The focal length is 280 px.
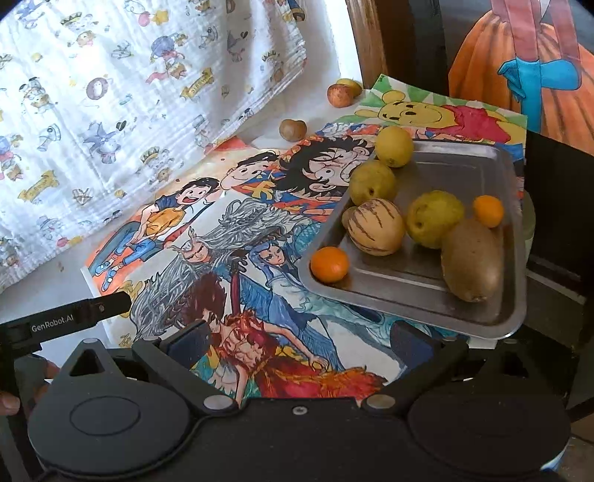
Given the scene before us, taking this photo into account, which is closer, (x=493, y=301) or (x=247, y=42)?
(x=493, y=301)

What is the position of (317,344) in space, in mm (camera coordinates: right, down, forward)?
(13, 68, 206)

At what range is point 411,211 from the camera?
22.2 cm

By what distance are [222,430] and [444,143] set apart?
16.46 inches

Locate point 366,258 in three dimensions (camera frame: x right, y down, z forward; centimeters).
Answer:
(6.1, 0.2, 25.3)

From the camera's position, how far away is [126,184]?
0.357m

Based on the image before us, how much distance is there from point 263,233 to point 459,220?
20.5 cm

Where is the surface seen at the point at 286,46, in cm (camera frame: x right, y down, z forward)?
(-2.8, -43.2, 45.3)

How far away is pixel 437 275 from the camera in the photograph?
21.8cm

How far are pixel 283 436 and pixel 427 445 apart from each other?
1.08 inches

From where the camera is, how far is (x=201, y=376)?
0.654 feet

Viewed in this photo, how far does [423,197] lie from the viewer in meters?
0.218

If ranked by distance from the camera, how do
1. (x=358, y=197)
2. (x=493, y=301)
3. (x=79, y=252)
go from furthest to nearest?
(x=79, y=252)
(x=358, y=197)
(x=493, y=301)

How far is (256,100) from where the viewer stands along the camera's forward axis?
1.549 feet

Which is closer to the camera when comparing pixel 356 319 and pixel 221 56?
pixel 356 319

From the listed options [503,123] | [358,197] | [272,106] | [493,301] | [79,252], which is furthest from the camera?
[272,106]

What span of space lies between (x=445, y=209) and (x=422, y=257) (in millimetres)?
51

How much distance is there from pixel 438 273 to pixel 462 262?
0.163 ft

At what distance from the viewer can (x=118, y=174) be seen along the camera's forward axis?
34.1cm

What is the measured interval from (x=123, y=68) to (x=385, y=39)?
0.570 m

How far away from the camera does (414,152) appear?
14.14 inches

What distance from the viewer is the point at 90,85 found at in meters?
0.250

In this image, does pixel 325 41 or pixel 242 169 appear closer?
pixel 242 169
